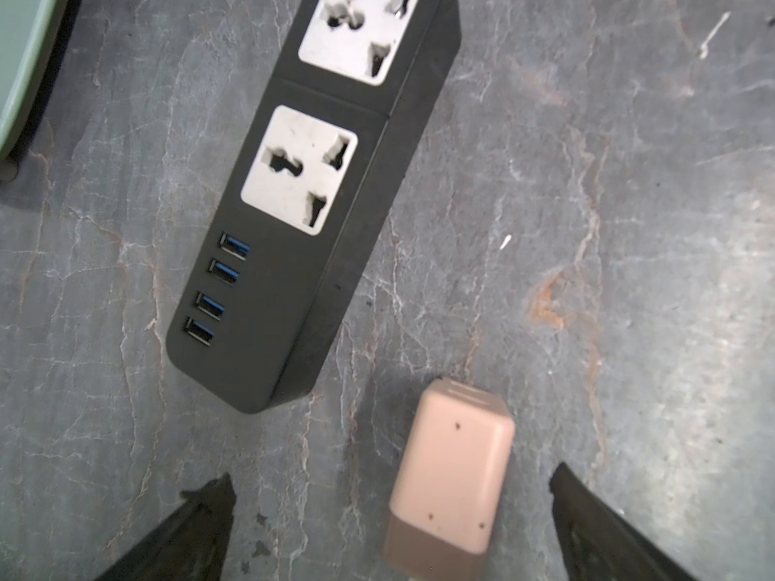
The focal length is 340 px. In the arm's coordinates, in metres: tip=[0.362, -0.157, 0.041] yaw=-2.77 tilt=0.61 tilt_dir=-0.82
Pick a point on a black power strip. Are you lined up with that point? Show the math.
Black power strip: at (344, 110)
Going straight down, the gripper lands at: (390, 492)
Gap right in the image ≈ -0.016 m
Gap up in the image ≈ 0.110 m
Image right, in the arm's axes = (cos(yaw), sin(yaw)) = (cos(-2.77), sin(-2.77)) = (-0.932, -0.363)
Image up, in the arm's axes = (-sin(yaw), cos(yaw)) = (0.363, -0.932)
Move = gap right · image right + gap up · image up = -0.016 · (-0.932, -0.363) + 0.110 · (0.363, -0.932) = (0.055, -0.097) m
New position = tip + move = (0.362, -0.157) + (0.055, -0.097) = (0.417, -0.254) m
Length of the move = √(0.055² + (-0.097)²) = 0.112 m
Lined up (within 0.02 m)? 0.112 ≥ 0.02, so no
